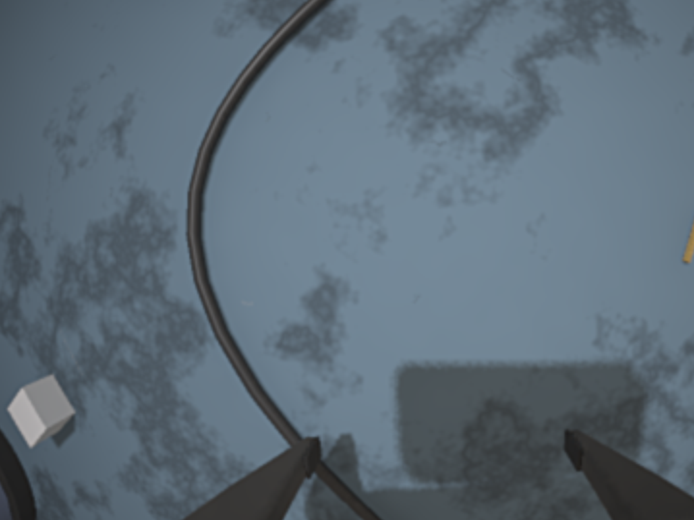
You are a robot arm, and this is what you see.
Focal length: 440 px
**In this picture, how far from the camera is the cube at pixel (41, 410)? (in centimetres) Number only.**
17.5

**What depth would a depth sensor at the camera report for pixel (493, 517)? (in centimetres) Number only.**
15.7

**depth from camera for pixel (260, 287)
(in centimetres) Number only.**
16.9

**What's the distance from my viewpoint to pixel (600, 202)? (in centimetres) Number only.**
14.4

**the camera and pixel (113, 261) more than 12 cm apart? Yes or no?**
Yes.

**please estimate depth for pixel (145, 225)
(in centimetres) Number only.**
17.8

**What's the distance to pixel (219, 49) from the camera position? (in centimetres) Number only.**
16.9

